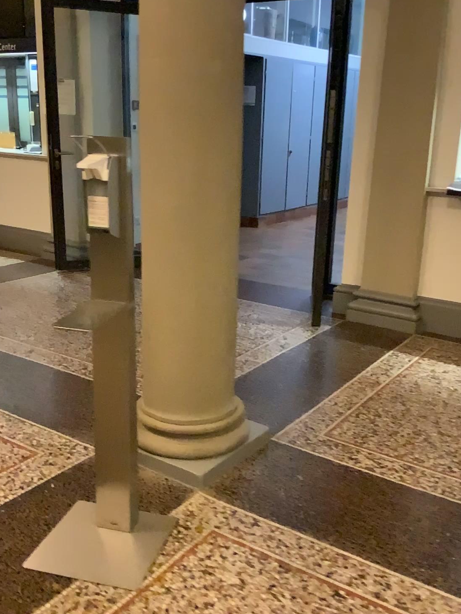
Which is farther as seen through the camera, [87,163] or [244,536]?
[244,536]

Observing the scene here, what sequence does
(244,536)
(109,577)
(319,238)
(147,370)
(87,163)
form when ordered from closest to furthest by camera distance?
(87,163), (109,577), (244,536), (147,370), (319,238)

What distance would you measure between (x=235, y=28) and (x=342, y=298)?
2849 mm

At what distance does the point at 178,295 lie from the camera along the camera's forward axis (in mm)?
2612

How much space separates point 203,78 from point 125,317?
898mm

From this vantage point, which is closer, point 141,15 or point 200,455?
point 141,15

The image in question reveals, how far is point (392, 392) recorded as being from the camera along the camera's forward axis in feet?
11.8

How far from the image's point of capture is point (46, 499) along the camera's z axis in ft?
8.29

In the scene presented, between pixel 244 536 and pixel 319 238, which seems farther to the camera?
pixel 319 238

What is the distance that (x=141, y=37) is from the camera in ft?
7.78

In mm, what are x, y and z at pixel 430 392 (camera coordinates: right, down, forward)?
(1075, 460, 3611)

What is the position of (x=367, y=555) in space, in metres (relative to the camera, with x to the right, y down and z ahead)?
(0.46, 0.84, 2.26)

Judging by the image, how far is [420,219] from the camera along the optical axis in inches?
179

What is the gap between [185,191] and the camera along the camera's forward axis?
2.49 meters

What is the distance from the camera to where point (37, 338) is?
14.0 ft

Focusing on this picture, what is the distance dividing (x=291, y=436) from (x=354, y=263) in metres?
2.05

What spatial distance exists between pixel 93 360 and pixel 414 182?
3005 mm

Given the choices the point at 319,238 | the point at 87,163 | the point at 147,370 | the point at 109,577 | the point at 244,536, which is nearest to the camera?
the point at 87,163

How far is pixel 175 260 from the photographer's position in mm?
2577

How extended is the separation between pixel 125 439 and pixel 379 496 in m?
1.04

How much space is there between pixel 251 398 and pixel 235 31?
1.83 meters

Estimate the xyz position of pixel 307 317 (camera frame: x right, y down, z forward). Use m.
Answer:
(0.55, 0.07, 4.77)

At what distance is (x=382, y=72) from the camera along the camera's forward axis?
4393 millimetres
